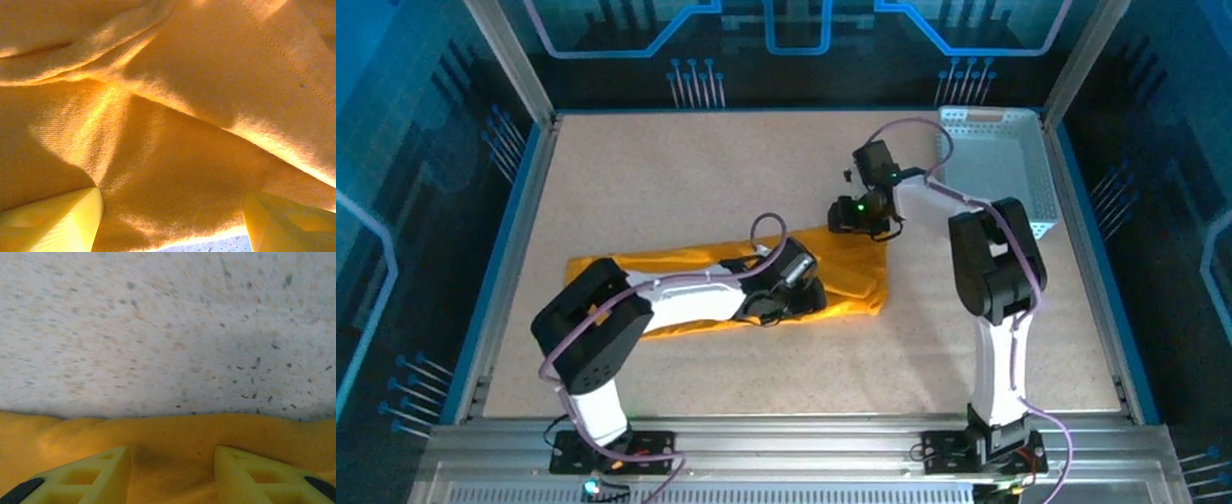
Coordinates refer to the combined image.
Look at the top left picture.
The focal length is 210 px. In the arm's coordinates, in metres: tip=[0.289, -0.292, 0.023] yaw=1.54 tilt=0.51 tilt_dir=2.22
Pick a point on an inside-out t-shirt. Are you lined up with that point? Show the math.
Inside-out t-shirt: pixel (173, 131)
Where the gripper would land: (170, 200)
Gap right in the image ≈ 0.004 m
Gap up in the image ≈ 0.031 m
Image right, in the arm's axes = (cos(yaw), sin(yaw)) = (cos(1.54), sin(1.54)) = (0.031, 1.000)
Image up, in the arm's axes = (-sin(yaw), cos(yaw)) = (-1.000, 0.031)
Move = gap right × image right + gap up × image up = 0.004 × (0.031, 1.000) + 0.031 × (-1.000, 0.031) = (-0.031, 0.005) m
Target = tip + move = (0.289, -0.292) + (-0.031, 0.005) = (0.258, -0.287) m
Length of the move = √((-0.031)² + 0.005²) = 0.031 m
Lined up (within 0.02 m)? 0.031 ≥ 0.02, so no
